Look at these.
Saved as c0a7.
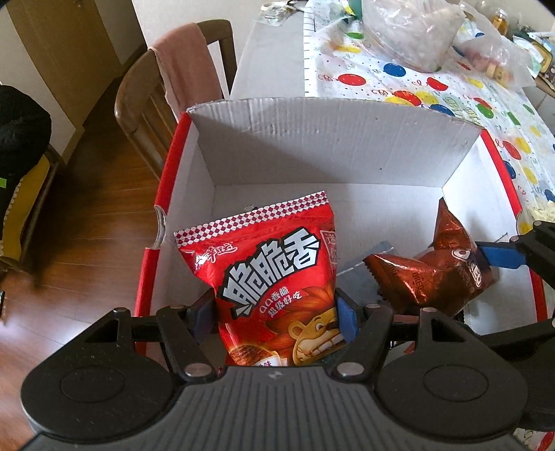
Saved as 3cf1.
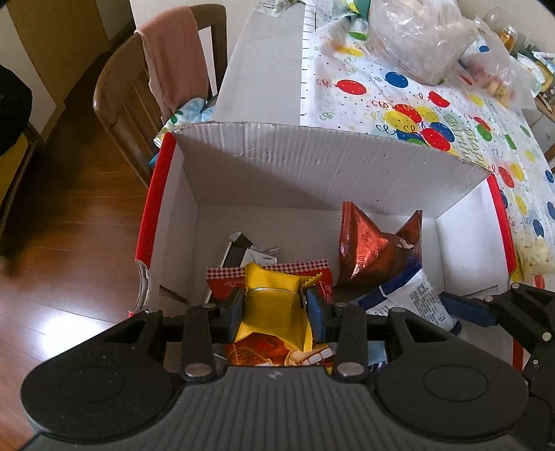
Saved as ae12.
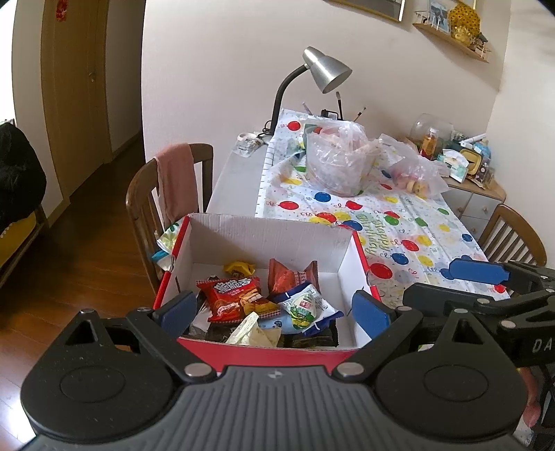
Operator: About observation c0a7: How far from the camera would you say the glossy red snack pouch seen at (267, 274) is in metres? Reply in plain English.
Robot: I'd estimate 0.126 metres.
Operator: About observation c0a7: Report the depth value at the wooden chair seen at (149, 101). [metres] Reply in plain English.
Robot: It's about 0.463 metres away.
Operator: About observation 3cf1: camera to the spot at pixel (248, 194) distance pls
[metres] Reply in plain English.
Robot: It's roughly 0.233 metres from the lens.
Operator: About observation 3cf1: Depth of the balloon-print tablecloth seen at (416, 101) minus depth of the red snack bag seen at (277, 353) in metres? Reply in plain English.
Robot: by 0.209 metres
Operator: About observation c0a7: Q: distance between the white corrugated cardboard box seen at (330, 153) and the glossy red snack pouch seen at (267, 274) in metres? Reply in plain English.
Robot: They're about 0.152 metres apart.
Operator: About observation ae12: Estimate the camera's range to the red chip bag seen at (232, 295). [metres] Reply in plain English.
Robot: I'd say 0.337 metres.
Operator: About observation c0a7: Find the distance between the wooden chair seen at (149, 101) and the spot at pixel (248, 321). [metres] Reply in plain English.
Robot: Estimated: 0.536 metres.
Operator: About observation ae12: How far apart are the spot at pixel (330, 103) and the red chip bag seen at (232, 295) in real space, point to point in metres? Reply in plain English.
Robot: Roughly 0.986 metres.
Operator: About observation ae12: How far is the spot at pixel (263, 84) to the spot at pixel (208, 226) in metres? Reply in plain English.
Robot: Close to 0.828 metres.
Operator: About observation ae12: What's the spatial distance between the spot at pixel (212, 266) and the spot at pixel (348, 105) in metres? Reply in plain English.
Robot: The distance is about 0.951 metres.
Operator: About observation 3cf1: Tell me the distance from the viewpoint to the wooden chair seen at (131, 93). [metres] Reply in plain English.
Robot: I'd say 0.406 metres.
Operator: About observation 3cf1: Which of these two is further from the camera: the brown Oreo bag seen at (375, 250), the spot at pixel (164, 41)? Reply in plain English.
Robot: It's the spot at pixel (164, 41).
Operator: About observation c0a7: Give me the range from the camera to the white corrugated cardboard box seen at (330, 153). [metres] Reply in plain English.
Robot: Depth: 0.231 metres.
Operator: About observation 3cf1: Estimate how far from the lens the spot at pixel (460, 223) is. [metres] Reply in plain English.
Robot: Roughly 0.219 metres.
